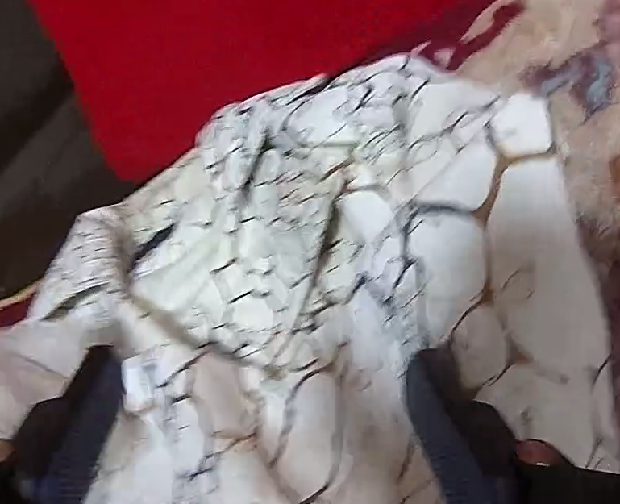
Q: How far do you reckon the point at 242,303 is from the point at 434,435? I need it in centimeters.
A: 14.5 cm
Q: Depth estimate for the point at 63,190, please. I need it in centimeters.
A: 51.4 cm
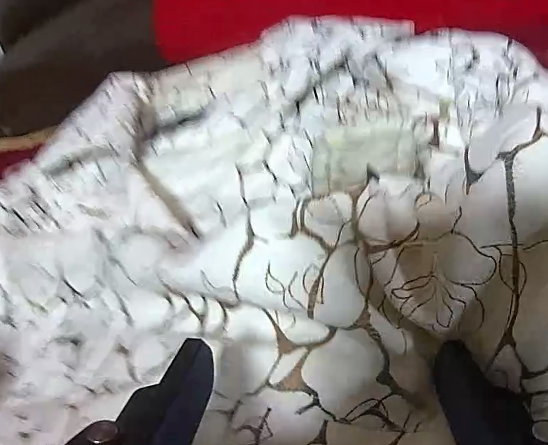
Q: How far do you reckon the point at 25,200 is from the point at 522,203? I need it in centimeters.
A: 33.3 cm
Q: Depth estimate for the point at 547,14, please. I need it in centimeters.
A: 26.3 cm
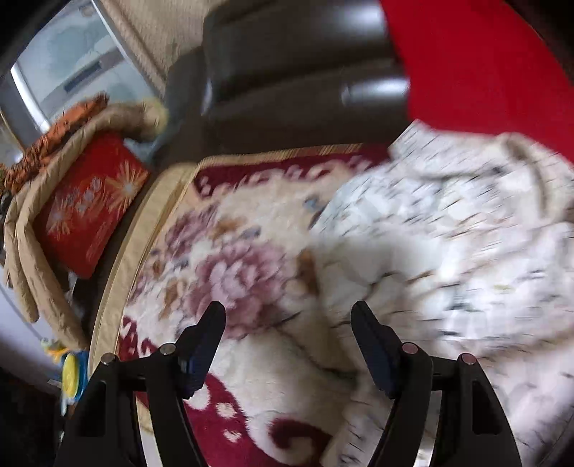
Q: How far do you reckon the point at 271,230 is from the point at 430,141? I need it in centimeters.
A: 21.7 cm
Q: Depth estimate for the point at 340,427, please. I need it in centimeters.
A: 11.8 cm
